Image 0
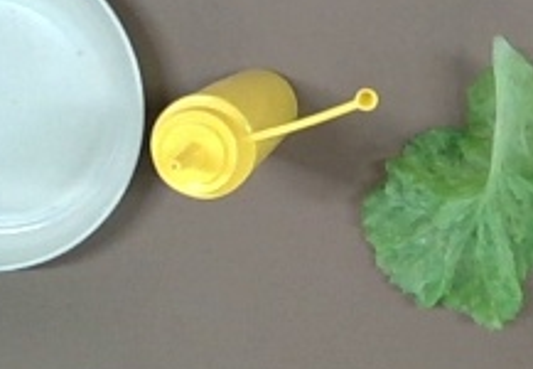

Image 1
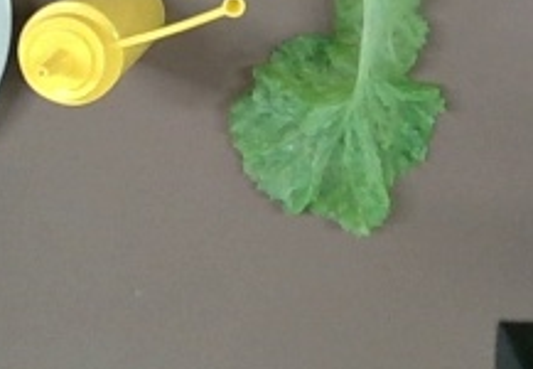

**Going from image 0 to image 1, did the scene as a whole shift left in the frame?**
Yes

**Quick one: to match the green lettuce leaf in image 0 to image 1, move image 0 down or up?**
Up

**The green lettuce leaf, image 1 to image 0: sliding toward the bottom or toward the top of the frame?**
Toward the bottom

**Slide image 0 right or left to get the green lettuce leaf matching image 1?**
Left

